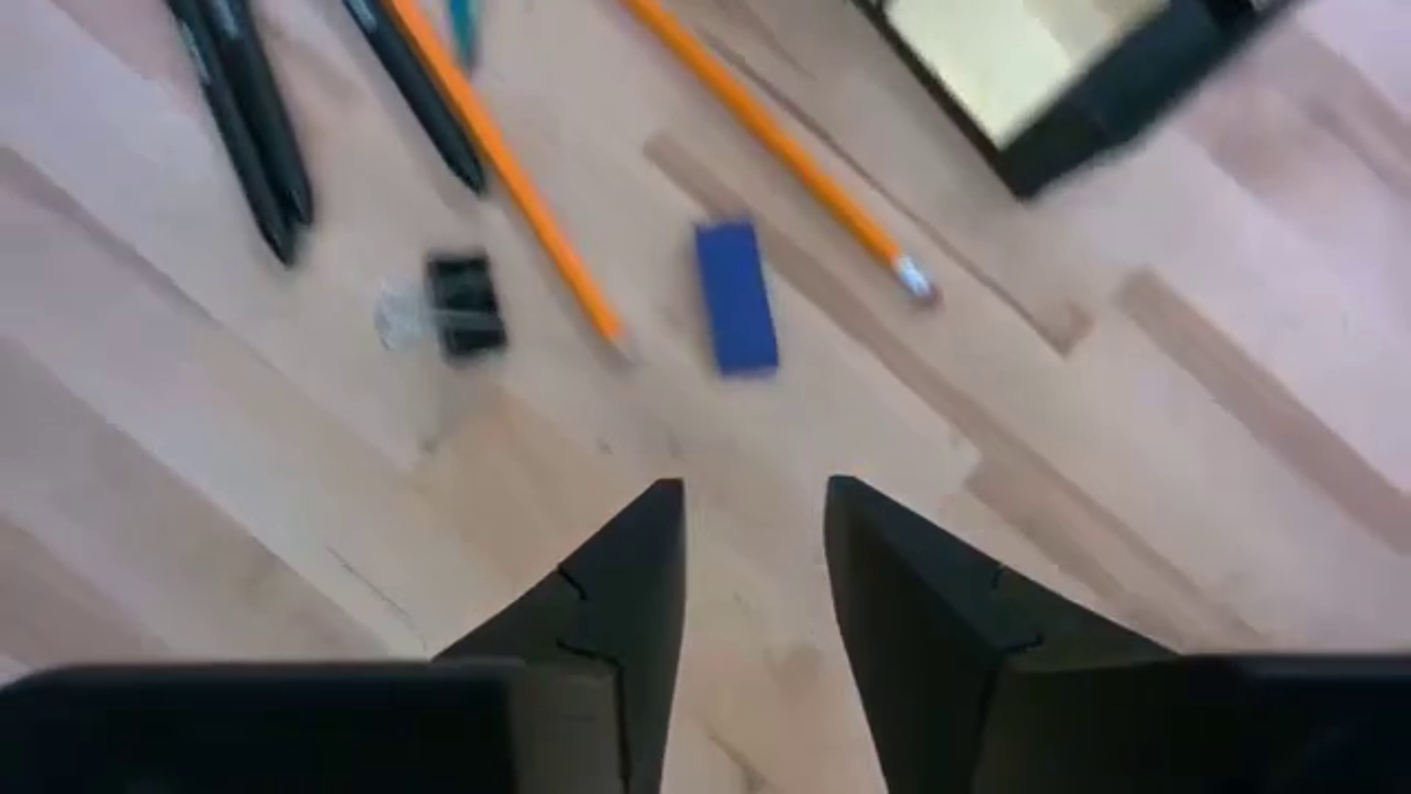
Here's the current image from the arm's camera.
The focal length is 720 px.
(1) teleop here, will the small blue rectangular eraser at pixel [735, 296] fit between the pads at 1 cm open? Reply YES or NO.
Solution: NO
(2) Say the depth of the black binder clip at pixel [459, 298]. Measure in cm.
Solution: roughly 22.8 cm
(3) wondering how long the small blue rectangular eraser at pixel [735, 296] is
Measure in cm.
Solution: roughly 5.0 cm
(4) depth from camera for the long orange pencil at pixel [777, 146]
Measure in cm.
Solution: roughly 23.6 cm
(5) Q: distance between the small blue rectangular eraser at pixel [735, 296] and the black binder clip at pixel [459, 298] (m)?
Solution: roughly 0.088 m
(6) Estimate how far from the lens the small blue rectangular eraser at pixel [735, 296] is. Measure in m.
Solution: roughly 0.232 m
